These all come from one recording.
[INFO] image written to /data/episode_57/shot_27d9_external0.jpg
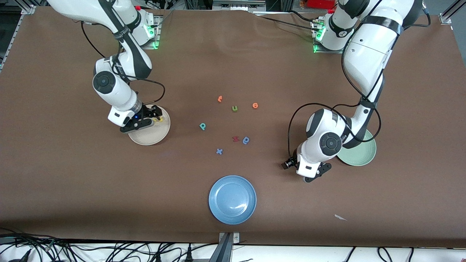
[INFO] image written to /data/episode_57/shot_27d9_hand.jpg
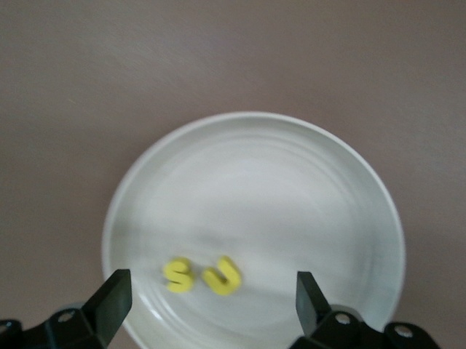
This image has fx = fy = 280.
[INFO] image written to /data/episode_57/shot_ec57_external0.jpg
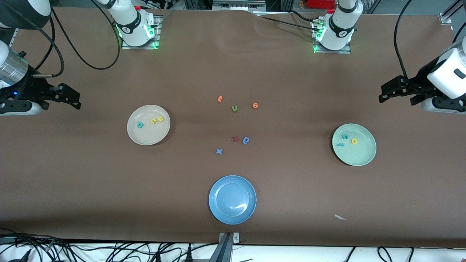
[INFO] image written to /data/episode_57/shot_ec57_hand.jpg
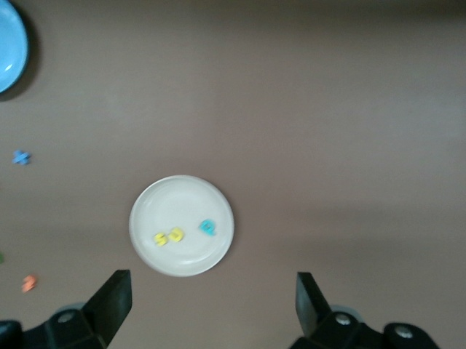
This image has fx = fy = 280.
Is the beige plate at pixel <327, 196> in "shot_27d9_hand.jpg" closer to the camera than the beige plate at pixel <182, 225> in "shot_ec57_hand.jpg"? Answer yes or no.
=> Yes
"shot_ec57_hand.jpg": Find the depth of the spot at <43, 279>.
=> Roughly 58.6 centimeters
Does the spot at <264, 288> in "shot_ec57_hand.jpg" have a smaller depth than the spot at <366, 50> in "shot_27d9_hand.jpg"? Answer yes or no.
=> No
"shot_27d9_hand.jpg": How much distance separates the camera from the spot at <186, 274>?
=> Roughly 20.8 centimeters
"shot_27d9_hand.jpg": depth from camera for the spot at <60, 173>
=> Roughly 21.2 centimeters
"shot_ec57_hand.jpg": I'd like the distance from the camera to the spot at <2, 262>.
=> Roughly 58.3 centimeters
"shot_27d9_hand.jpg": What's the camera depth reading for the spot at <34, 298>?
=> Roughly 22.6 centimeters
